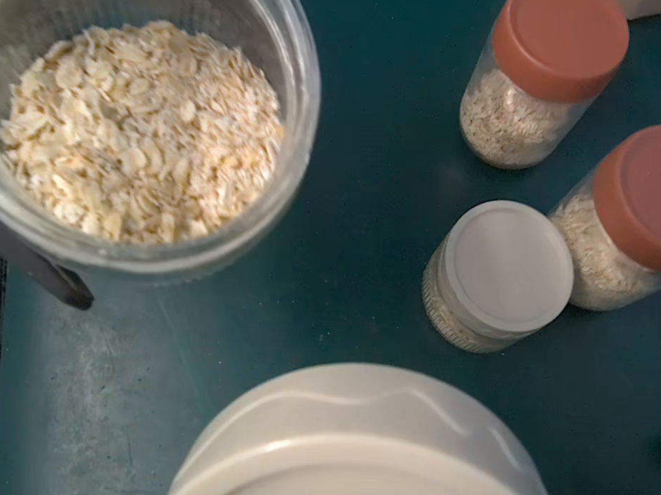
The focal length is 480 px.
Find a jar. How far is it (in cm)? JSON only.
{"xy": [553, 52], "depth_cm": 29.7}
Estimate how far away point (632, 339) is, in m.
0.359
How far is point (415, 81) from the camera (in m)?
0.424
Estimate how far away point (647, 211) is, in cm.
26.5
